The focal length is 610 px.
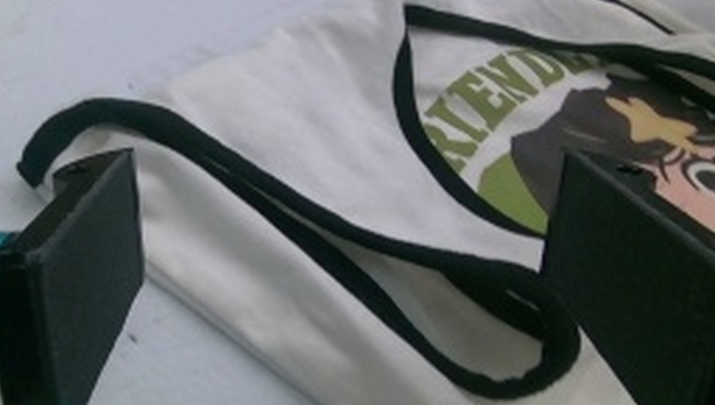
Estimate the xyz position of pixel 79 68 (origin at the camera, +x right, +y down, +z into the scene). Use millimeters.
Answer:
(-102, -49, 211)

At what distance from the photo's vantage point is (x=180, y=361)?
0.14 m

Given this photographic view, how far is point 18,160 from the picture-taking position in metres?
0.17

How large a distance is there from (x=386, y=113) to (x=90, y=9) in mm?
130

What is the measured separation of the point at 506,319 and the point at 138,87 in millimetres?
146

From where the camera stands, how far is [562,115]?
256mm

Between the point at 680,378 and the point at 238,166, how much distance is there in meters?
0.13

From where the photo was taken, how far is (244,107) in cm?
21.0

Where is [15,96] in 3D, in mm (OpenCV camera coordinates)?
(-116, -36, 193)

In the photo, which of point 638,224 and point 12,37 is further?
point 12,37

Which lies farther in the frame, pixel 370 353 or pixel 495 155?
pixel 495 155

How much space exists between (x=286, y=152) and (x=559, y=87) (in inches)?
5.28

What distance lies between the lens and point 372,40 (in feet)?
0.82

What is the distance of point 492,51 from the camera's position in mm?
280

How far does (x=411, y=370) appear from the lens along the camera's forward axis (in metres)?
0.15

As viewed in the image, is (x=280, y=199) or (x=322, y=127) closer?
(x=280, y=199)

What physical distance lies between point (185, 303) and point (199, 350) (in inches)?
0.57

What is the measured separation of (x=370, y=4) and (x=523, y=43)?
0.252 feet

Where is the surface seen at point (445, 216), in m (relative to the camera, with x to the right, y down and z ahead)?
(0.028, 0.004, 0.199)

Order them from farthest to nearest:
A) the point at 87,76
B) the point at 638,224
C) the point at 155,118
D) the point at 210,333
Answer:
the point at 87,76 → the point at 155,118 → the point at 210,333 → the point at 638,224

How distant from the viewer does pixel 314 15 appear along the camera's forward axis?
255mm

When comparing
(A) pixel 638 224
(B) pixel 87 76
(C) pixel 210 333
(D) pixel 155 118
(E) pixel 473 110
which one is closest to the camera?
(A) pixel 638 224

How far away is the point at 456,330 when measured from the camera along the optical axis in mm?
169
